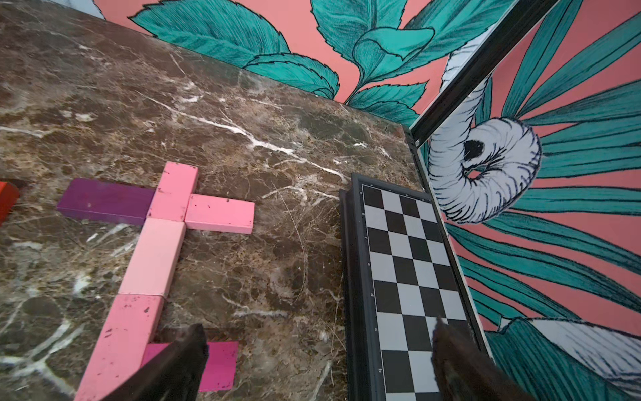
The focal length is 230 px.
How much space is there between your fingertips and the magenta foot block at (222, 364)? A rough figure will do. approximately 0.11 m
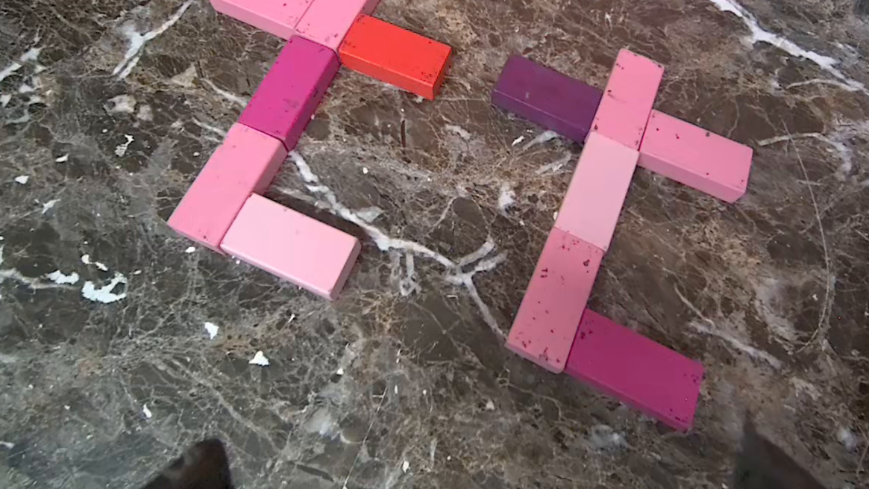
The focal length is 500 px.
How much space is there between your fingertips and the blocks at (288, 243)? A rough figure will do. approximately 0.18 m
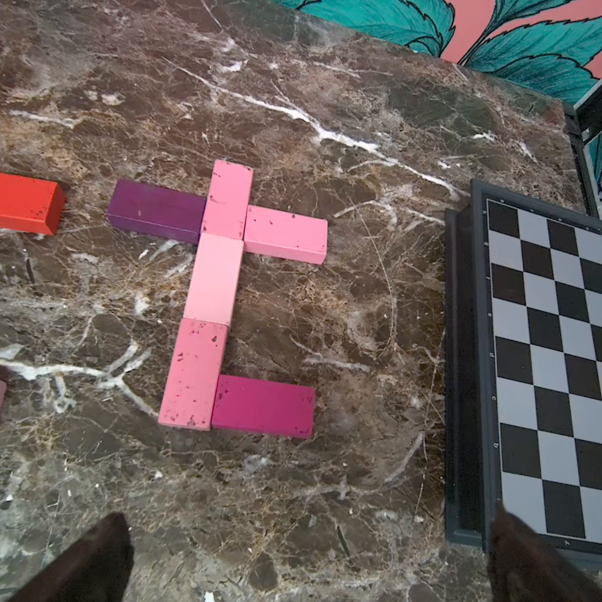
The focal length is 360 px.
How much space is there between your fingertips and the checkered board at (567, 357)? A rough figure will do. approximately 0.24 m
